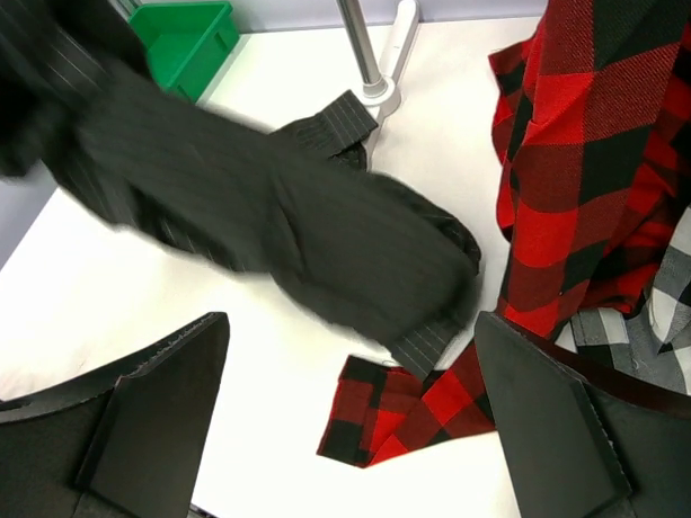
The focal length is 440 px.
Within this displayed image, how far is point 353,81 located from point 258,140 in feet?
1.230

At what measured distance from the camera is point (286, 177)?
1.123 feet

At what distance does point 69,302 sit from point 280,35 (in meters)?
0.555

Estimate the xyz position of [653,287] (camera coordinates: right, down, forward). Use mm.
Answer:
(242, 23, 338)

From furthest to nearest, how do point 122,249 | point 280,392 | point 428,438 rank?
point 122,249 > point 280,392 > point 428,438

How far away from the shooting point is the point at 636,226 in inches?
14.73

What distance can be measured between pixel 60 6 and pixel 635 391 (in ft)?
1.192

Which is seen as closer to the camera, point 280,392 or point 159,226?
point 159,226

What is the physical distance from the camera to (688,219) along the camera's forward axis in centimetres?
28.8

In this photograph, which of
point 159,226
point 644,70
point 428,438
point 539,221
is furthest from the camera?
point 428,438

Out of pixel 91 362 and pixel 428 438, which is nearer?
pixel 428 438

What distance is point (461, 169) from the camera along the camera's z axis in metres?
0.522

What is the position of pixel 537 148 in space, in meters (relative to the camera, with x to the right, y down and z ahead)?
(0.092, -0.053, 0.209)

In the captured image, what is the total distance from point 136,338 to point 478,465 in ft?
1.431

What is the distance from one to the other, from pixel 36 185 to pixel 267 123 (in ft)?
1.501

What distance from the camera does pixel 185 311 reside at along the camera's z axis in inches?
22.14

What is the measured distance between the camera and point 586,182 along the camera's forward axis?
216 millimetres

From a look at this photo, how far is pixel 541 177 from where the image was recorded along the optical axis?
8.56 inches

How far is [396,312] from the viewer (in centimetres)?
39.8

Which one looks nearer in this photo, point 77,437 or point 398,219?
point 77,437

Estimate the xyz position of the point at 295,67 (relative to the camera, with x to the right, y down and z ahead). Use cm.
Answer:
(-8.1, -31.3, 72.0)

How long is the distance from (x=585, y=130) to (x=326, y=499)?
1.225ft

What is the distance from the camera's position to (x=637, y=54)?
17.0cm
